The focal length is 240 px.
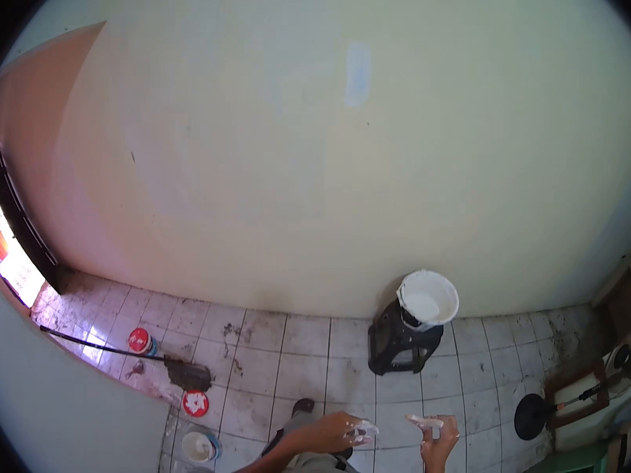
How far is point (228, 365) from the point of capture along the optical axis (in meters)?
1.352

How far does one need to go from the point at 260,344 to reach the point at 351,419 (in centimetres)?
133.2

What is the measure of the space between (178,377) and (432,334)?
1.602 meters

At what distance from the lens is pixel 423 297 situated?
990mm

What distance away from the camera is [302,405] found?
1.134 m

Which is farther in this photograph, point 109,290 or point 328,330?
point 109,290

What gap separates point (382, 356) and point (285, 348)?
629 mm

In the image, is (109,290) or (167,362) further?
(109,290)

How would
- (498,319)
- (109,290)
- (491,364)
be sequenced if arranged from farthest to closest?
(109,290) > (498,319) > (491,364)

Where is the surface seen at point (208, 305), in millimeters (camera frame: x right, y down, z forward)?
(-834, 525, 1694)

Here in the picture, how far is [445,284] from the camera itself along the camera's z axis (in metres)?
1.020

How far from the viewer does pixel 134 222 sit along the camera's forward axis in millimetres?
1178

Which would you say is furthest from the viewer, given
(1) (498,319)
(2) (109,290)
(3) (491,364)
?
(2) (109,290)

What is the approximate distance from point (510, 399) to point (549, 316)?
890 mm

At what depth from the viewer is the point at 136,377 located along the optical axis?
1.213m

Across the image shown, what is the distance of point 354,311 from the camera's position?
4.947ft

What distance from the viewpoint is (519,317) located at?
4.721 ft

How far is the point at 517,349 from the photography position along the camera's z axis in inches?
48.07

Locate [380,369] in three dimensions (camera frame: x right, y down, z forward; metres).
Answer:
(0.386, 0.806, 1.268)

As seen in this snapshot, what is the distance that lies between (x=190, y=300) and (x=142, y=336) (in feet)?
1.737

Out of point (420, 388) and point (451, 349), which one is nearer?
point (420, 388)

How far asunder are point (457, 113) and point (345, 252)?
189.5 cm

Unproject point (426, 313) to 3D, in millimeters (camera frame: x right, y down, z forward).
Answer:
(489, 339, 944)
